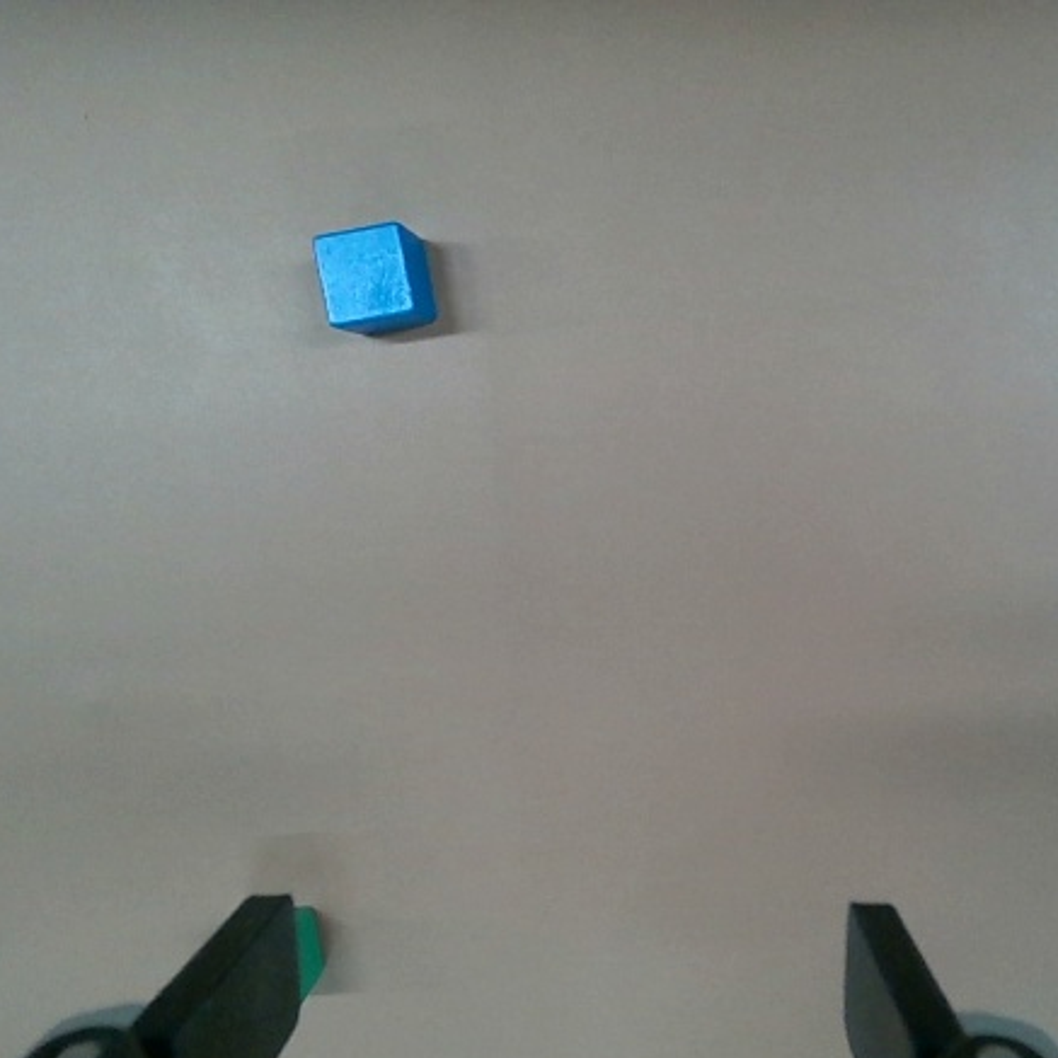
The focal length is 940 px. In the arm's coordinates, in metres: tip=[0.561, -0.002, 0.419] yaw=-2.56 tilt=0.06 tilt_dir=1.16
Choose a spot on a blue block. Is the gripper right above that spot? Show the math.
Blue block: pixel (376, 277)
Spot straight below the gripper: (652, 580)
Offset right in the image ~ -0.146 m
Offset up in the image ~ 0.175 m
Image right, in the arm's axes = (cos(yaw), sin(yaw)) = (cos(-2.56), sin(-2.56)) = (-0.836, -0.549)
Image up, in the arm's axes = (-sin(yaw), cos(yaw)) = (0.549, -0.836)
Move = offset right * image right + offset up * image up = -0.146 * (-0.836, -0.549) + 0.175 * (0.549, -0.836) = (0.218, -0.066) m
Goal = tip + move = (0.561, -0.002) + (0.218, -0.066) = (0.779, -0.068) m
Distance to move = sqrt(0.218**2 + (-0.066)**2) = 0.228 m
Lined up (within 0.02 m)? 0.228 >= 0.02, so no
